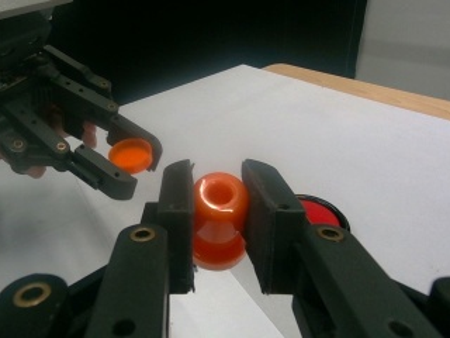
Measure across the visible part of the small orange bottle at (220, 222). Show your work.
Actual size ≈ 3.0 cm
Edges: (219, 269), (222, 172)
Apparent size = √((222 - 219)² + (269 - 172)²) = 97 px
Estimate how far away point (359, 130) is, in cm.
35.9
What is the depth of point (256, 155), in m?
0.349
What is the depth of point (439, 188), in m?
0.264
